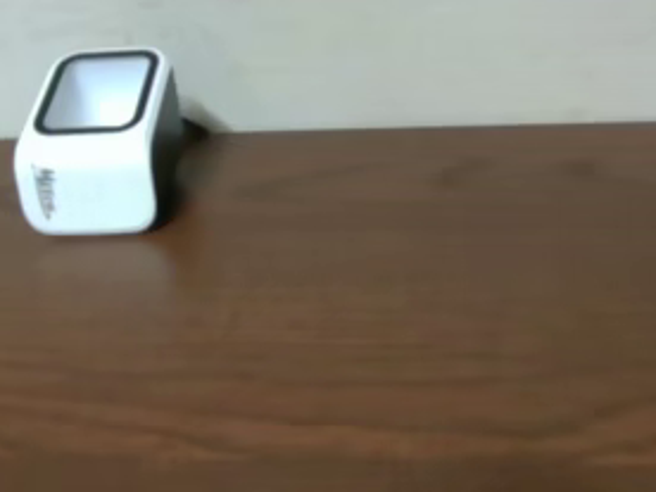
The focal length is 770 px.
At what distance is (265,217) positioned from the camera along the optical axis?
0.51m

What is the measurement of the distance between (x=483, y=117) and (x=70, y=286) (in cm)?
33.3

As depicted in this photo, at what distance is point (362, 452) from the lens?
32.8 centimetres

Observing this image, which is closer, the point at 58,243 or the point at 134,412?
the point at 134,412

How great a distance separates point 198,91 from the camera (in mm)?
619

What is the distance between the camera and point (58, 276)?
0.47 meters

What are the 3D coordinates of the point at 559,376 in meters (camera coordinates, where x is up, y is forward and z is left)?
(-0.061, 0.357, -0.109)

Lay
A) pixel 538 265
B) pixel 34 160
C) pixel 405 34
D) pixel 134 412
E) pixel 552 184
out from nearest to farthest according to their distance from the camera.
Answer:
pixel 134 412 → pixel 538 265 → pixel 34 160 → pixel 552 184 → pixel 405 34

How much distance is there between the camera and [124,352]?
399 millimetres

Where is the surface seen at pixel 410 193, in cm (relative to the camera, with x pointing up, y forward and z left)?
(3.5, 52.1, -5.6)

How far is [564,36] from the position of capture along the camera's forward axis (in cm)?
56.0

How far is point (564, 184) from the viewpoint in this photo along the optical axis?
0.51m

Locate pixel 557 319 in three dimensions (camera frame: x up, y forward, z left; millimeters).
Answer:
(-38, 392, -118)

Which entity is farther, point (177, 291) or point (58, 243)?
point (58, 243)

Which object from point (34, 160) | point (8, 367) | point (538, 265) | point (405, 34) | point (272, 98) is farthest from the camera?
point (272, 98)

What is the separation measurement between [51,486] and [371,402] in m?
0.14

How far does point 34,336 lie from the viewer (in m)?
0.42

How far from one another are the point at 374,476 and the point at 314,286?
0.14m

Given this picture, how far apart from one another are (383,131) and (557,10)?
15.8 cm

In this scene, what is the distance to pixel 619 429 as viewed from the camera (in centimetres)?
32.5

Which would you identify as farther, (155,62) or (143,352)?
(155,62)

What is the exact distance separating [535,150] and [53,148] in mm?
331

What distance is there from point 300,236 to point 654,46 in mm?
301
